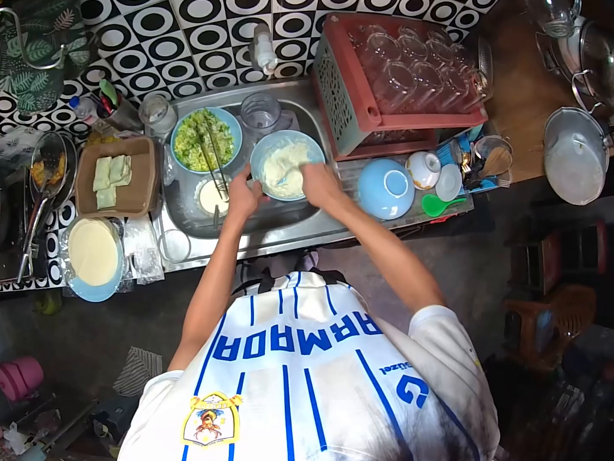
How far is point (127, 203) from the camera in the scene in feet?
2.119

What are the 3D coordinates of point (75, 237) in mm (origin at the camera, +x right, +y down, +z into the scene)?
(-730, 29, 597)

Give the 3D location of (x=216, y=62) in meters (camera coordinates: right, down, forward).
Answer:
(-0.222, -0.442, 0.556)

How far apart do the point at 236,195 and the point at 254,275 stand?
3.411 ft

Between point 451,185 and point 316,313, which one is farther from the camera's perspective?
point 451,185

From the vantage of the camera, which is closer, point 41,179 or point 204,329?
point 204,329

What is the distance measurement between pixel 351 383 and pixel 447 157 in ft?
2.416

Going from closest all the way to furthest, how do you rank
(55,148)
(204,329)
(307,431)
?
(307,431) < (204,329) < (55,148)

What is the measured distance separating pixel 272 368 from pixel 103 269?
651mm

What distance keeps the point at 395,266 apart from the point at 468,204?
0.569 metres

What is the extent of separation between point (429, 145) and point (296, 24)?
0.535 meters

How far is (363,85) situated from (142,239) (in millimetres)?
650

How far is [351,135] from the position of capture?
0.563 metres

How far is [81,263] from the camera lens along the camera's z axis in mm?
596

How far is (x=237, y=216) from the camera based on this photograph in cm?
50.3

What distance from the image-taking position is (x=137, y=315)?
5.402 ft

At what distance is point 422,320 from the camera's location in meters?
0.347

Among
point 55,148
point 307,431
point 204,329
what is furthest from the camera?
point 55,148

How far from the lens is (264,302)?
0.438m

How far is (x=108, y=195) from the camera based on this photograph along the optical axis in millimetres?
617

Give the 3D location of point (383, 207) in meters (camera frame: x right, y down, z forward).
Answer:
(0.224, -0.065, 0.748)

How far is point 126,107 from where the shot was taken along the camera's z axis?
1.737 feet

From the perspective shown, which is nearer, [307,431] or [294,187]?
[307,431]
